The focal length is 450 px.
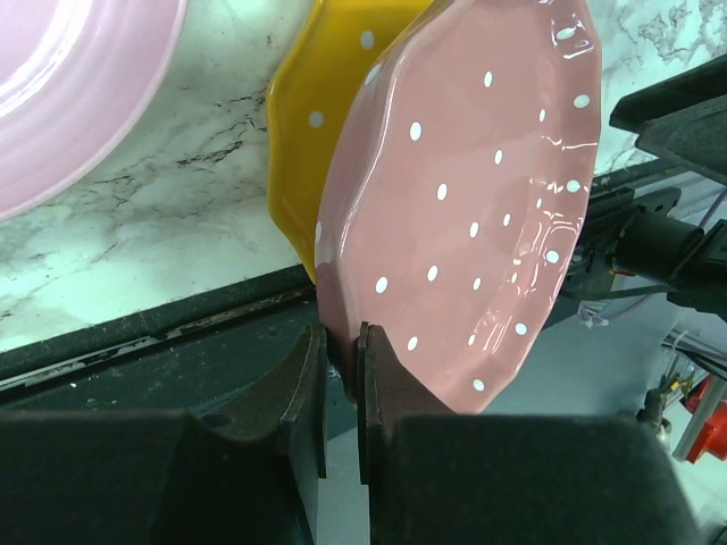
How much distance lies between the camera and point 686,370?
2.902 feet

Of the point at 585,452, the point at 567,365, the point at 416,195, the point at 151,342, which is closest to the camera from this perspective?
the point at 585,452

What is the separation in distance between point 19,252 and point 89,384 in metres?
0.073

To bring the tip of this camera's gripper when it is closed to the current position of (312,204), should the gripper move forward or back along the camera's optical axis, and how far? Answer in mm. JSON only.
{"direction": "forward", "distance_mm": 69}

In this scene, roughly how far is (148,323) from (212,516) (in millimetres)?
207

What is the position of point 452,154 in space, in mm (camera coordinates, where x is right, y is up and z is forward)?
(31, 44, 161)

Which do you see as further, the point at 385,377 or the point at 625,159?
the point at 625,159

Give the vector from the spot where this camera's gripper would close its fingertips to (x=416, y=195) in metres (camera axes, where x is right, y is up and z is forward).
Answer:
(0.023, 0.047, 0.002)

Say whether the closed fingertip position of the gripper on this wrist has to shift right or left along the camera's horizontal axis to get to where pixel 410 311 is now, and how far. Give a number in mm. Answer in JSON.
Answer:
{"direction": "right", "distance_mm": 23}

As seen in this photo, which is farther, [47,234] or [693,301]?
[693,301]

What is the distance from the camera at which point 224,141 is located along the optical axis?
0.200 m

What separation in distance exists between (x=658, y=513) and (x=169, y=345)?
23.5cm

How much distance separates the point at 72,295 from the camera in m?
0.192

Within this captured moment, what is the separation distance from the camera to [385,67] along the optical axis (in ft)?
0.382

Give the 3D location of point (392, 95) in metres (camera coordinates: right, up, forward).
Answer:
(0.006, 0.046, 0.112)

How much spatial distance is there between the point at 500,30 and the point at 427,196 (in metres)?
0.068

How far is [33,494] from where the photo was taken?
0.030m

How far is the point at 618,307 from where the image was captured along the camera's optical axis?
54.1 centimetres

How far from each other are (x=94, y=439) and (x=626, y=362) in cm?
74.7

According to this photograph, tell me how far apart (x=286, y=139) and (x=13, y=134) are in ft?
0.324

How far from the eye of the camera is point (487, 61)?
0.522ft

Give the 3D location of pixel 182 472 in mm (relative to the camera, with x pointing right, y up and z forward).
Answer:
(-13, -14, 31)

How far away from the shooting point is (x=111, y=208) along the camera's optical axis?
0.186m

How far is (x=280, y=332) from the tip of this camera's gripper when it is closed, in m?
0.126

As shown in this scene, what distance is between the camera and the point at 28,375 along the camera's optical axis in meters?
0.197

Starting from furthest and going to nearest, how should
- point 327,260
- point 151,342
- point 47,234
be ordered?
point 151,342 → point 47,234 → point 327,260

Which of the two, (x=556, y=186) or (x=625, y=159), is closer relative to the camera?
(x=556, y=186)
